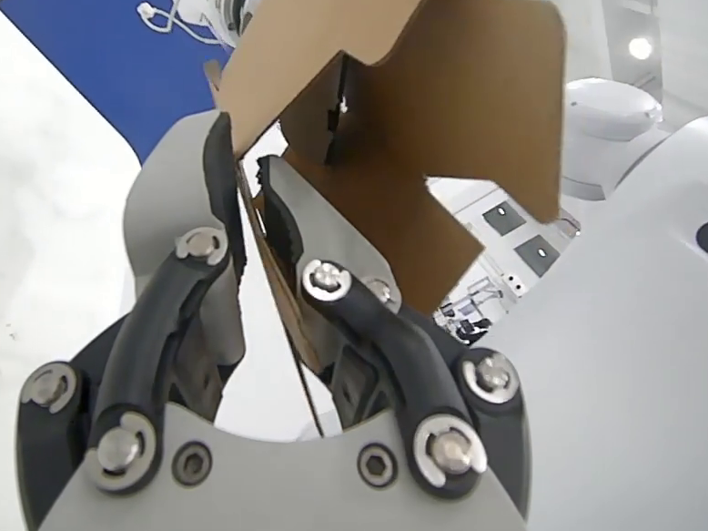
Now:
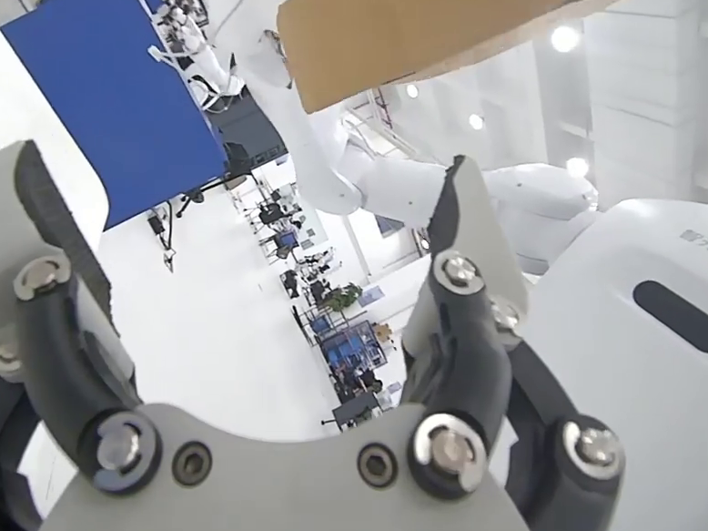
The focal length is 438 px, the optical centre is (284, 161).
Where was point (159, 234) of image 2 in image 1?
hidden
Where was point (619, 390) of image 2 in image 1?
[676, 341]
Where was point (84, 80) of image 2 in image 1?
[104, 34]
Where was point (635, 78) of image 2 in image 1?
out of view
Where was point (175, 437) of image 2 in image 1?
on the gripper
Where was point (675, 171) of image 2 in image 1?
out of view
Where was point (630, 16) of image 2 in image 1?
out of view
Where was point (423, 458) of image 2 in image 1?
on the gripper
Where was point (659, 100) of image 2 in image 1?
out of view
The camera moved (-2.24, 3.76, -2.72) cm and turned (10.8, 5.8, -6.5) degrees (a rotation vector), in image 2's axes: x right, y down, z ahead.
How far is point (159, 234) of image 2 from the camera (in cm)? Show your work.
In image 1: hidden, so can't triangulate
Estimated depth: about 324.0 cm
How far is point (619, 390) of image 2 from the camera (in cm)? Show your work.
In image 1: (676, 341)
Lens distortion: too large to triangulate
Estimated depth: about 30.7 cm
